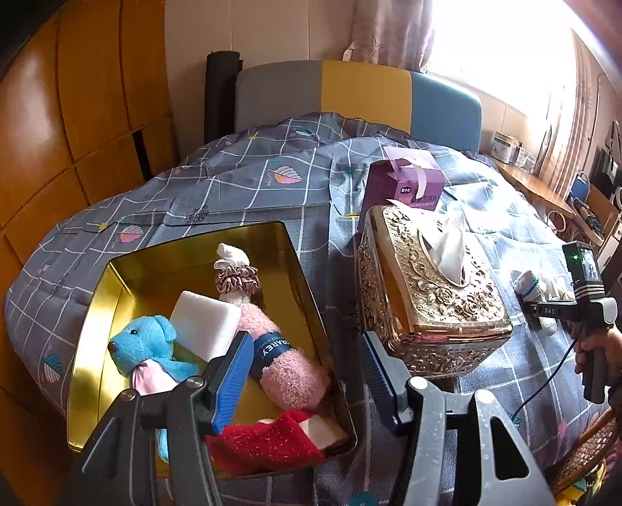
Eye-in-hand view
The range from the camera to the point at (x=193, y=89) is 0.930 metres.
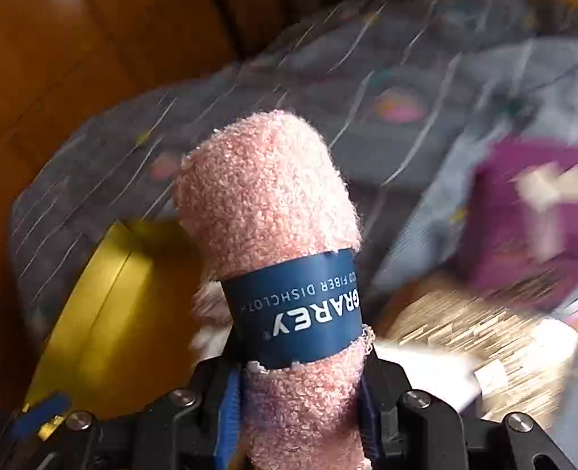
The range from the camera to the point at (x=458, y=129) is 0.391 metres.
